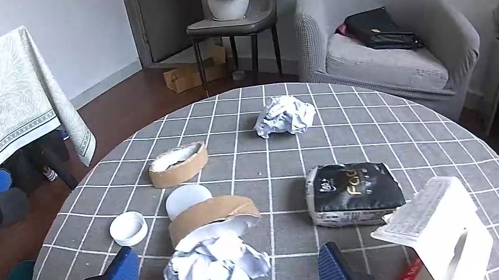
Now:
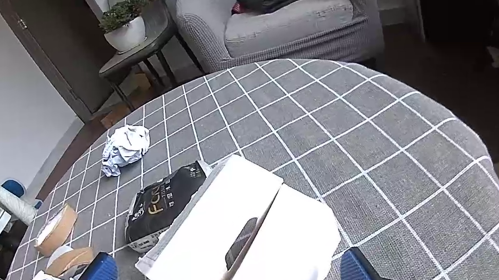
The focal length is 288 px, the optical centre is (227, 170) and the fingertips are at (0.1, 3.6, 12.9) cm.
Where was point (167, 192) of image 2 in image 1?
[366, 179]
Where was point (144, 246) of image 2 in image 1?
[332, 220]
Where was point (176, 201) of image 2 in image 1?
[374, 191]
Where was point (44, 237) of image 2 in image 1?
[166, 166]
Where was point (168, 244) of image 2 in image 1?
[424, 227]
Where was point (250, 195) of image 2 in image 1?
[464, 210]
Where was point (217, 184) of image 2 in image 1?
[449, 192]
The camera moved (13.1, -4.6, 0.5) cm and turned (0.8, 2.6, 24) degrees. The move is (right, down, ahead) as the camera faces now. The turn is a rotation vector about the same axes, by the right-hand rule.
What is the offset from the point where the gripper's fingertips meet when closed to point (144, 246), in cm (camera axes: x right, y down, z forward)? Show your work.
Match in image 1: (332, 220)
Lens distortion: small
With the camera's turn undone = (332, 220) rotated by (-0.8, -2.6, -24) degrees = (330, 179)
Disparity in x = 330 - 144 = 186 px
Pixels from centre = 330 - 227 = 103 px
Depth = (focal length * move right - pixels from centre * move ahead) / disparity = (288 * 13.1 - 103 * 0.5) / 186 = (3772.8 - 51.5) / 186 = 3721.3 / 186 = 20.0 cm
Right of the camera ≈ -6.1 cm
Down from the camera ≈ 5.6 cm
Offset = (right, down, depth) - fingertips = (-6.1, 5.6, 20.0) - (0.1, 3.6, 12.9) = (-6.2, 2.0, 7.1) cm
Is that point where the fingertips would close? no
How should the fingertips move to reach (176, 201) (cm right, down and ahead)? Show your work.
Match in image 1: (374, 191)
Lens distortion: too large to triangulate
Depth ≈ 19.1 cm
Right of the camera = (x - centre x) * depth / focal length = (176 - 227) * 19.1 / 288 = -3.4 cm
Down from the camera = (y - centre y) * depth / focal length = (201 - 170) * 19.1 / 288 = 2.1 cm
Offset = (right, down, depth) - fingertips = (-3.4, 2.1, 19.1) - (0.1, 3.6, 12.9) = (-3.5, -1.5, 6.2) cm
Is that point where the fingertips would close? no
